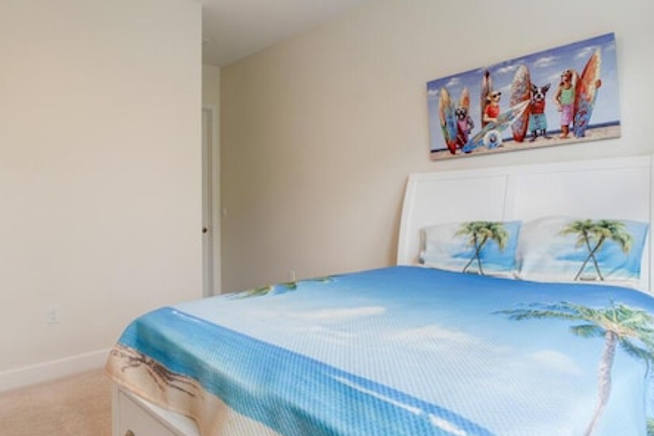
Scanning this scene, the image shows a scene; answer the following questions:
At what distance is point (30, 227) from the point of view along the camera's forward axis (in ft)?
8.87

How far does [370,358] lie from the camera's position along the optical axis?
1107 millimetres

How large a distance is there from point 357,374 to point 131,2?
331 centimetres

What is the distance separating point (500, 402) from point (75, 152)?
3031mm

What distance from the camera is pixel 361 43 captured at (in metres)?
3.65

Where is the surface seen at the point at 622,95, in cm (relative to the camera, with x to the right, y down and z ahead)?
(165, -69, 243)

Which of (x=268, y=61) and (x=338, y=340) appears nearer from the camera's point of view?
(x=338, y=340)

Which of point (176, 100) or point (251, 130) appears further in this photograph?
point (251, 130)

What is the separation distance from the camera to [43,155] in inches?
108

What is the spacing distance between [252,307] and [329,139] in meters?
2.55

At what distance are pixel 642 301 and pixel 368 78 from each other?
2528 mm

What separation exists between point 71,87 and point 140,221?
3.49 ft

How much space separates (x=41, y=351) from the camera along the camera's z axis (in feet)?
9.07

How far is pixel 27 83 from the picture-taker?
2.66m

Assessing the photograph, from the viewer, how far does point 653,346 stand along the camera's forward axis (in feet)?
4.89

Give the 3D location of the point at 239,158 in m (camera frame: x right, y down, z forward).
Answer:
(-1.03, -0.70, 4.90)

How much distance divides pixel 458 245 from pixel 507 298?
0.90 metres

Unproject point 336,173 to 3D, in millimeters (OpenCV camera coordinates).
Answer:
(80, -419, 3910)

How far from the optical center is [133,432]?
1593 mm

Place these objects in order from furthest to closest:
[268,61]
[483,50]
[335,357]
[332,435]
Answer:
[268,61] → [483,50] → [335,357] → [332,435]

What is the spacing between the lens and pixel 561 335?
130cm

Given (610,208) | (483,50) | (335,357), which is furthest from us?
(483,50)

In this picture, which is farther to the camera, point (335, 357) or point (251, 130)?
point (251, 130)
